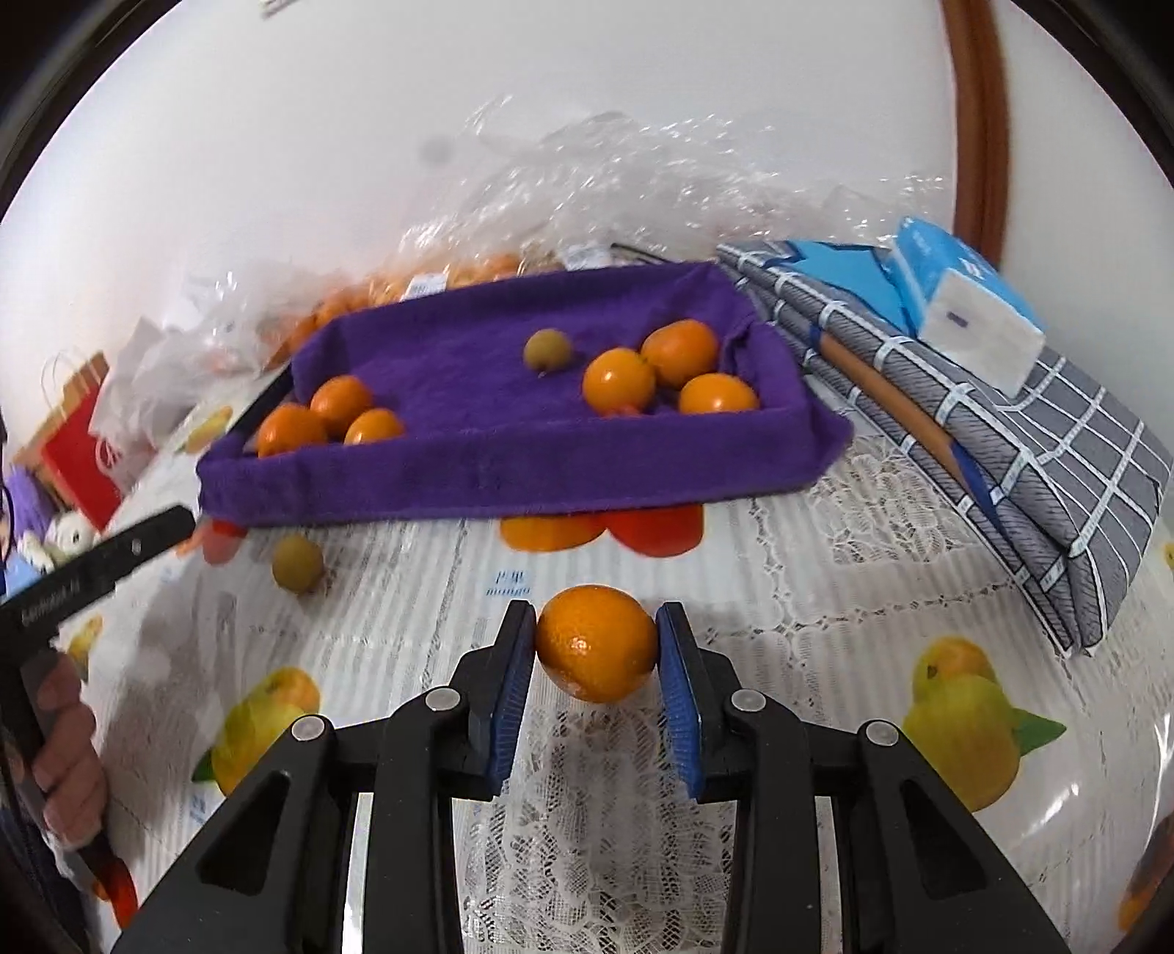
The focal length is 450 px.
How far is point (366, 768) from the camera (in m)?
0.062
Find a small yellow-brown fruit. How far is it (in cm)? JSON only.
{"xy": [548, 352], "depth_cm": 25.0}
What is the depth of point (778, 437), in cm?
16.2
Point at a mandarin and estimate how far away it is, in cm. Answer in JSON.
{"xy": [596, 643], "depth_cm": 10.4}
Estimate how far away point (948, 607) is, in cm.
12.7
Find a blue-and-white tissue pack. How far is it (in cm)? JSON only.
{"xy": [960, 306], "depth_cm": 18.0}
